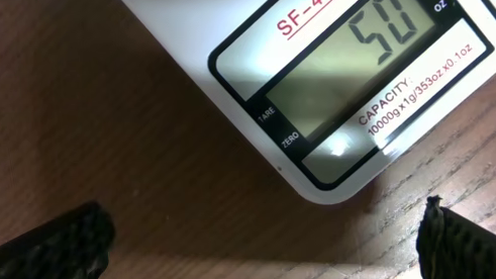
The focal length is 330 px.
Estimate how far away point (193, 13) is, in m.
0.09
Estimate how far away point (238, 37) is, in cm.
9.5
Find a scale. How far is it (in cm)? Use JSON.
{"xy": [338, 29], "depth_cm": 9.6}
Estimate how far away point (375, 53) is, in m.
0.10
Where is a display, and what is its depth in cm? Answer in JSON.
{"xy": [342, 69], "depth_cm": 9.8}
